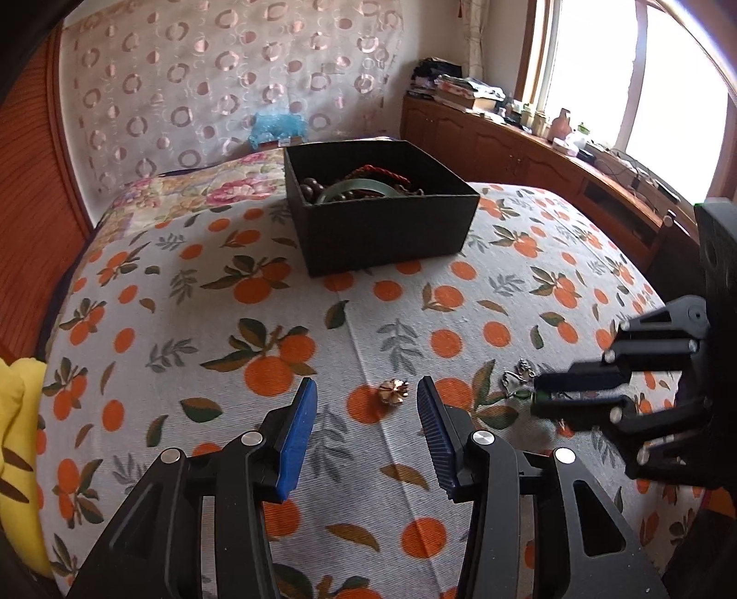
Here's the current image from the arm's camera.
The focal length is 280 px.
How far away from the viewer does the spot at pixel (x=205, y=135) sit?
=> 135.0 centimetres
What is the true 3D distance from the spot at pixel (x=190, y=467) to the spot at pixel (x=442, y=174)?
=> 25.2 centimetres
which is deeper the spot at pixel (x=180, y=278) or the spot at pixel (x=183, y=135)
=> the spot at pixel (x=183, y=135)
